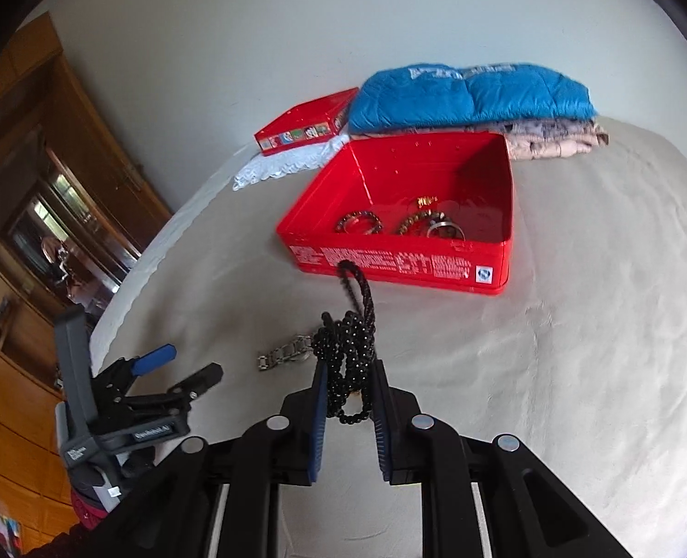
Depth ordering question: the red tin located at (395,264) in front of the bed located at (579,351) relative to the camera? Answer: Nope
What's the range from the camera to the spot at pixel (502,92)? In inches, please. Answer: About 13 inches
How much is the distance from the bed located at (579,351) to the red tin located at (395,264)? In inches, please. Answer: About 8 inches
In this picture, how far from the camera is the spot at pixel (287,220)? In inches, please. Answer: About 13 inches
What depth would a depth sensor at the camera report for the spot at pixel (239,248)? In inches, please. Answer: About 18 inches
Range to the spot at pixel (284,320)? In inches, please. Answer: About 12 inches
